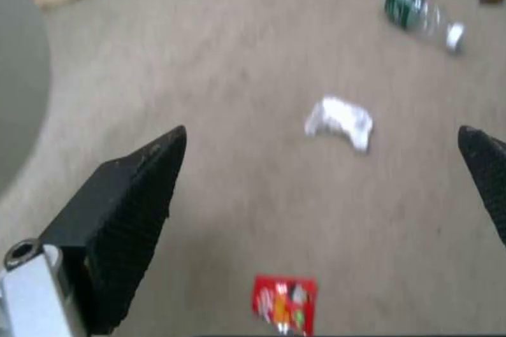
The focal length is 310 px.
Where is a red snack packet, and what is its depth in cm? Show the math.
Position in the image: (281, 300)
Opposite edges: (252, 302), (314, 307)
Size in pixels = sqrt((314 - 252)^2 + (307 - 302)^2) = 62 px
True size: about 7.2 cm
Distance = focal length * true size / size in pixels = 310 * 7.2 / 62 = 36.0 cm
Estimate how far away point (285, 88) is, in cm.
53.2
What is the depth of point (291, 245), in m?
0.40
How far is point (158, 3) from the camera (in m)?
0.71
